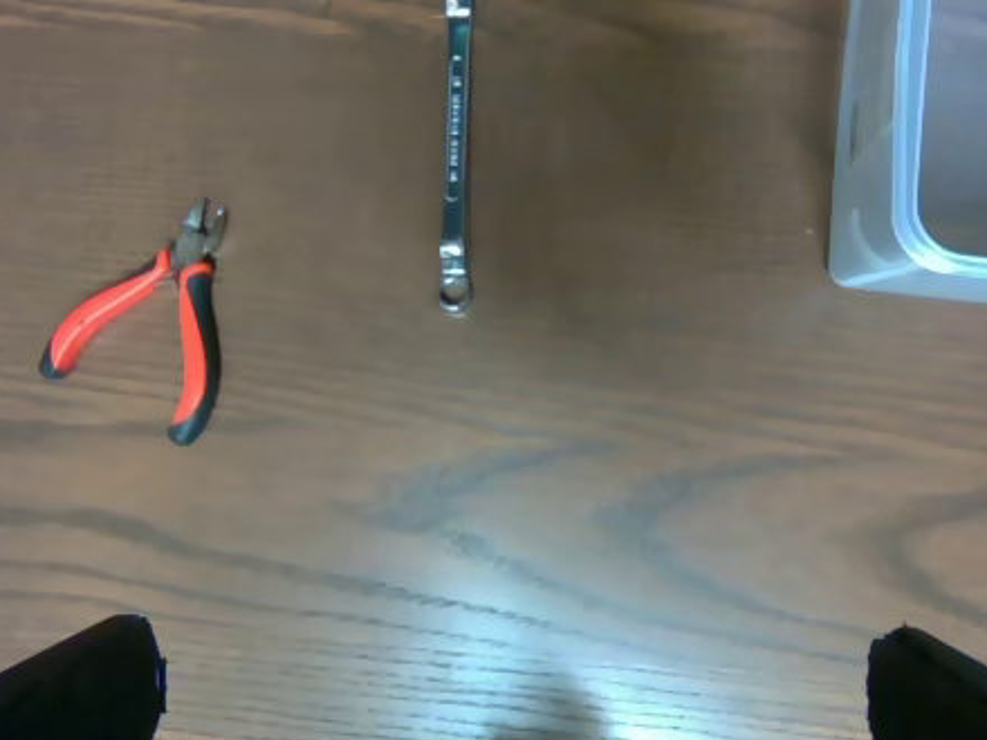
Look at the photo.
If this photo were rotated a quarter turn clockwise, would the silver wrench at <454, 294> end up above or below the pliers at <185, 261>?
below
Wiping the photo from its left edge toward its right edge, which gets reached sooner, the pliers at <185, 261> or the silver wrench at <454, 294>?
the pliers
